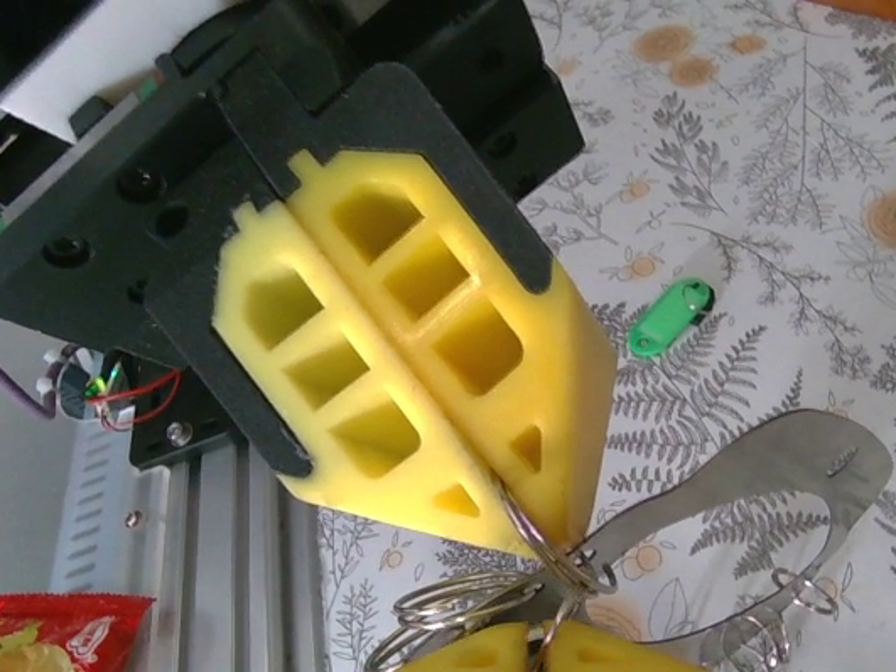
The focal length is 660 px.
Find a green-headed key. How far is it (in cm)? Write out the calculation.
Location: (672, 318)
Edges: (632, 356), (706, 282)
Span in pixels = √((706 - 632)² + (356 - 282)²) = 105 px
True span ≈ 5.2 cm
Depth = focal length × true span / span in pixels = 660 × 5.2 / 105 = 32.7 cm
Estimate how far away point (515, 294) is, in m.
0.090
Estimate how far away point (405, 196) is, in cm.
9.3
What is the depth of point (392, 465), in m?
0.100
